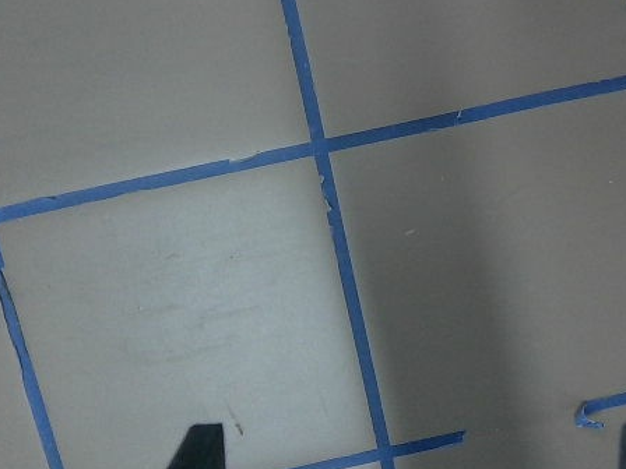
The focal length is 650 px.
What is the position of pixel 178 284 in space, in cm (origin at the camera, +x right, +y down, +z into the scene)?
(-9.7, 3.6, 48.0)

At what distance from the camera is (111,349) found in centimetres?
49.0

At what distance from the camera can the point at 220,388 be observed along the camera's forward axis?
0.493 meters

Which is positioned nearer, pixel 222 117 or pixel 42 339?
pixel 222 117

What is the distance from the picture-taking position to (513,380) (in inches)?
19.19

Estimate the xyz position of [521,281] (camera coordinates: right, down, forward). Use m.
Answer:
(0.155, 0.035, 0.473)

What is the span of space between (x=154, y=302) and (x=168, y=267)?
28 mm

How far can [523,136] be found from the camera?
1.491 feet

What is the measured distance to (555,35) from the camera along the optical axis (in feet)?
1.449

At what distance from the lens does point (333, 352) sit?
1.596 ft

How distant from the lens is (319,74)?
45.1 centimetres

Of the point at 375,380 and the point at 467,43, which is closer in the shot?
the point at 467,43

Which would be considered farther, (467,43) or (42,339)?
(42,339)

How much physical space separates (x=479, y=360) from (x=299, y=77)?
0.815 feet

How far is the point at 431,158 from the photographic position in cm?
45.9

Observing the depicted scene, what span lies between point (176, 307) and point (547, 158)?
0.952ft

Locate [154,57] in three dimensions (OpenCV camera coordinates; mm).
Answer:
(-109, -122, 452)

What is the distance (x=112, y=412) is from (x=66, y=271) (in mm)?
110

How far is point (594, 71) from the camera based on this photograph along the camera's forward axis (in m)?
0.445

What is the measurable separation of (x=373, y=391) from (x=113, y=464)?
0.661 feet

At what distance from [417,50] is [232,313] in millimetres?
231
